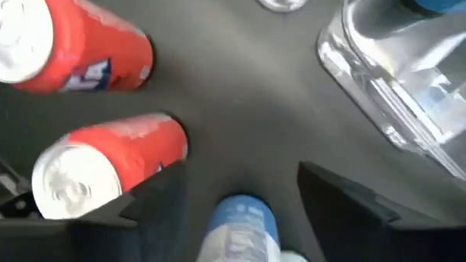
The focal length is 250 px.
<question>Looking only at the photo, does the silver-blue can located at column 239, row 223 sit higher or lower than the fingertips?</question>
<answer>lower</answer>
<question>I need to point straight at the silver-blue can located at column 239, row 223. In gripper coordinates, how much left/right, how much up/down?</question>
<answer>right 0.5 centimeters, down 8.5 centimeters</answer>
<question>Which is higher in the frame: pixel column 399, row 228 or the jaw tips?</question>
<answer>the jaw tips</answer>
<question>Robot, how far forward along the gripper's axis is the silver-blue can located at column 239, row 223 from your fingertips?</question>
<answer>6.1 centimeters</answer>
